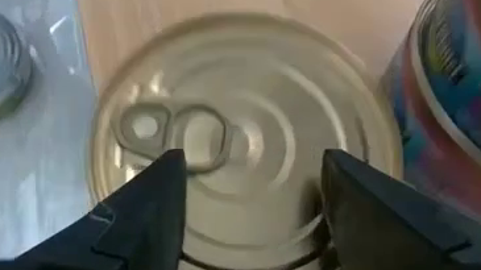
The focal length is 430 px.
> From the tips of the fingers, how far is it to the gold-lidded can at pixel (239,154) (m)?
0.017 metres
